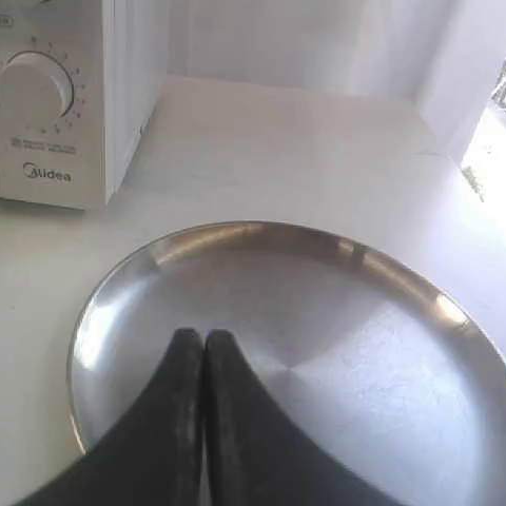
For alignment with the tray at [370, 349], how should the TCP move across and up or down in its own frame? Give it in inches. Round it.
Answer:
It's 4 in right and 4 in down in the gripper's frame.
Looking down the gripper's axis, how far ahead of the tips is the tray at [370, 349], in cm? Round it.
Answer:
The tray at [370, 349] is 18 cm ahead.
